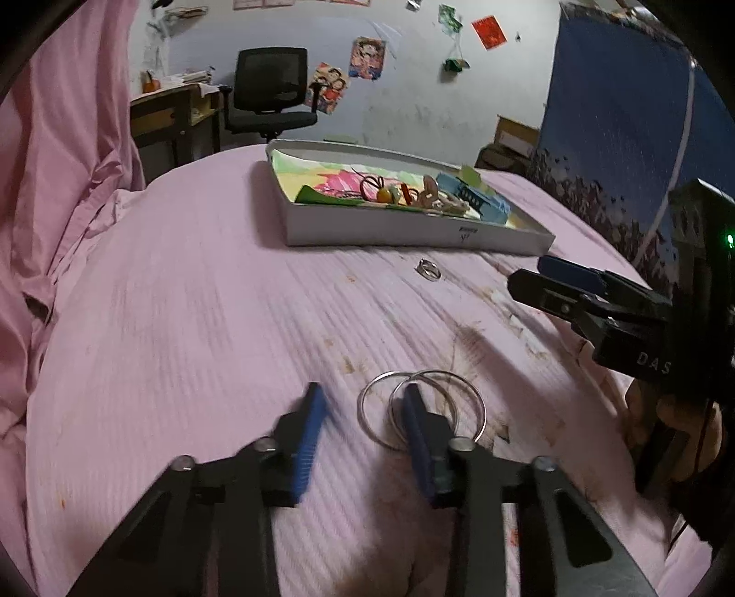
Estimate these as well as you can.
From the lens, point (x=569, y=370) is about 156 mm away.
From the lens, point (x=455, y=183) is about 304 mm away.
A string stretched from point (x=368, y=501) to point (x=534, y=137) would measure 1803 mm.
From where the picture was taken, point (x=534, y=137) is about 1136 mm away.
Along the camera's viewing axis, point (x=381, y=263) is 205 mm out.
